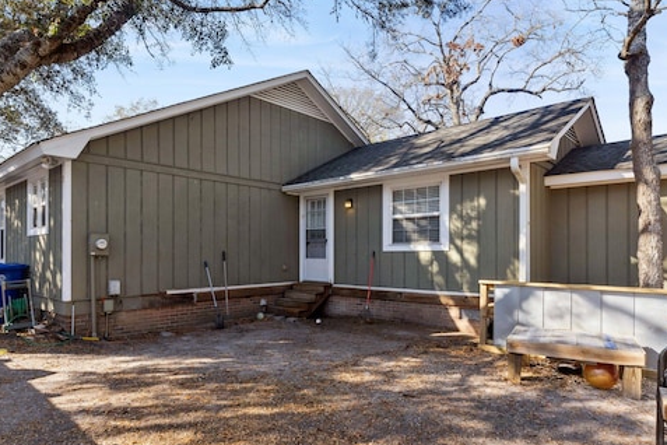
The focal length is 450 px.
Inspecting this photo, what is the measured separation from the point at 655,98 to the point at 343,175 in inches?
205

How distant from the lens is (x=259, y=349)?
6.40 meters

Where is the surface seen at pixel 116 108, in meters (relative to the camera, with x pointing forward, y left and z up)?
(29.68, 14.25, 7.44)

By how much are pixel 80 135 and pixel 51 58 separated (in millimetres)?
1787

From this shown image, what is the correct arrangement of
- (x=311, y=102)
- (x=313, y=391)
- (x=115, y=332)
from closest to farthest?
(x=313, y=391), (x=115, y=332), (x=311, y=102)

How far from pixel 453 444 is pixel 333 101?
9.26 meters

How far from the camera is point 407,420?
12.0ft

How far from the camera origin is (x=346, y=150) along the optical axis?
11.9m

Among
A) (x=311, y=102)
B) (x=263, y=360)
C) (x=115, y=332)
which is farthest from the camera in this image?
(x=311, y=102)

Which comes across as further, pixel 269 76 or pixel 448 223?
pixel 269 76

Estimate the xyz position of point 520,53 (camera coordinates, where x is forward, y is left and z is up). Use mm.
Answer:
(19814, -8079, 7221)

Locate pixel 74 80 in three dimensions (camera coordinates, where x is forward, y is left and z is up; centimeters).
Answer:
(1062, 606, 331)

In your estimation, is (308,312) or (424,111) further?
(424,111)

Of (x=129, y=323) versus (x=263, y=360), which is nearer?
(x=263, y=360)

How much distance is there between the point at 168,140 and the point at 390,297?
5.08 m

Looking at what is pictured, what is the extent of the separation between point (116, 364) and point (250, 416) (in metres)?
2.72

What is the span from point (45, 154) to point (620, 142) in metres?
10.0

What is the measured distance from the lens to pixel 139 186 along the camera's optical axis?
25.6ft

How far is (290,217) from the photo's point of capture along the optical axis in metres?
10.2

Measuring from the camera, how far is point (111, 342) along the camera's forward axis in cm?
687

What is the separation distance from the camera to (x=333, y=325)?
8.38 meters

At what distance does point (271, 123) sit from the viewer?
10.1 metres

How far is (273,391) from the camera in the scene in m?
4.39
